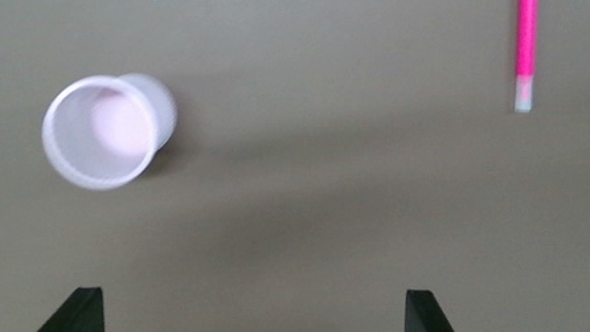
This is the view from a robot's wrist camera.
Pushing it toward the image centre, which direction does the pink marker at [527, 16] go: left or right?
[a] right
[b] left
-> b
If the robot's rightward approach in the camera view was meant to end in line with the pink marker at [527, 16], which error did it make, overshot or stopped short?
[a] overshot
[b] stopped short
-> b
